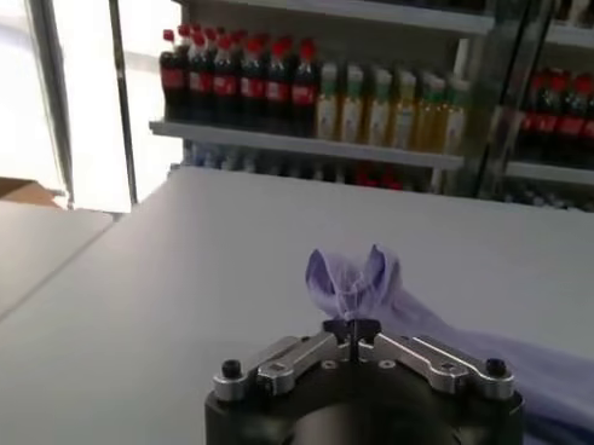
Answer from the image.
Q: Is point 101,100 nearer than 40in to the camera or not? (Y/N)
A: N
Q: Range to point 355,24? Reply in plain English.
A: In camera coordinates, point 355,24 has a depth of 49.7in.
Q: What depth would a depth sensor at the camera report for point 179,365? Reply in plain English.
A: Measured from the camera, point 179,365 is 11.1in away.
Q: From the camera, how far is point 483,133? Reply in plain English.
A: The distance between the lens and point 483,133 is 38.9in.
